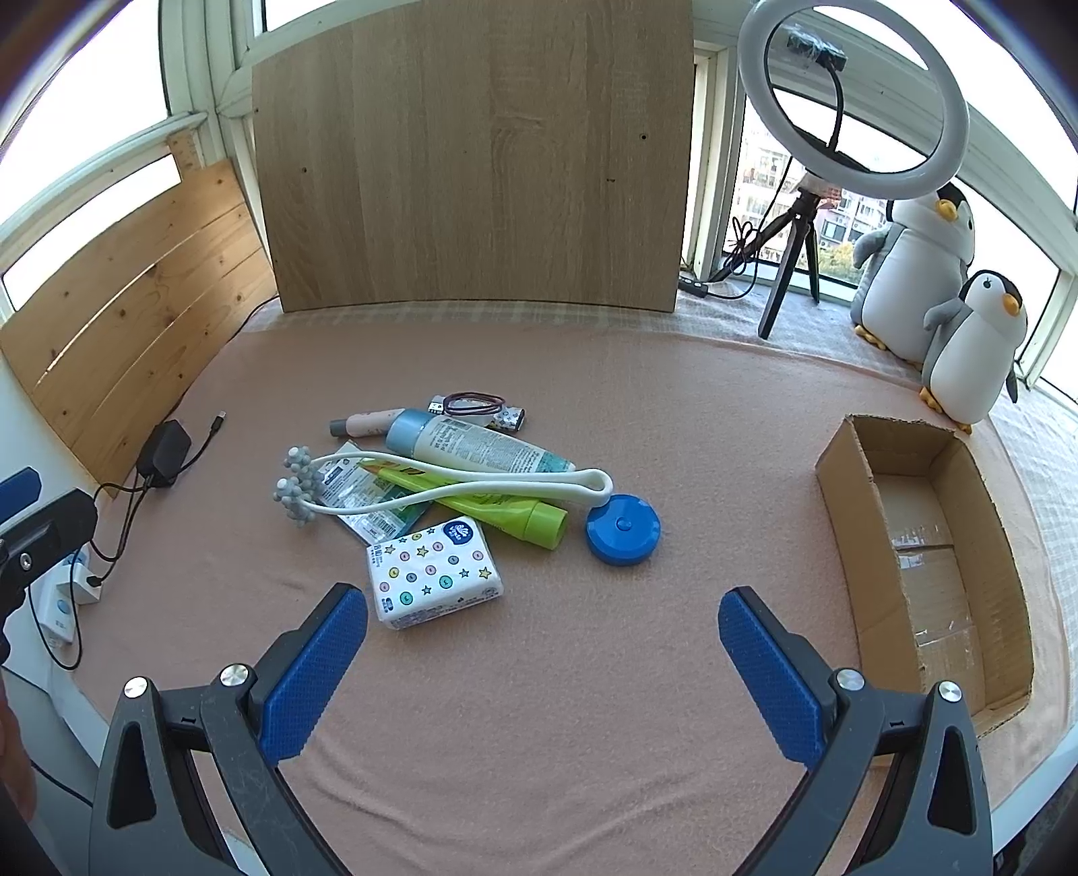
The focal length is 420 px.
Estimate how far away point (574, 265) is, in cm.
43.4
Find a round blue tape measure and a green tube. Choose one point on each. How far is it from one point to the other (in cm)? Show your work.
Round blue tape measure: pixel (623, 530), depth ≈ 26.5 cm
Green tube: pixel (533, 521), depth ≈ 26.1 cm
Gap across the image ≈ 5.9 cm
Depth gap = 26.5 − 26.1 = 0.4 cm
Straight-line distance = √(gap across the image² + depth gap²) = √(5.9² + 0.4²) = 5.9 cm
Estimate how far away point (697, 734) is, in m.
0.192
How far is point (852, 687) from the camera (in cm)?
5.6
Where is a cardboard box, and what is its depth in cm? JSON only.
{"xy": [884, 484], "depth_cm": 27.0}
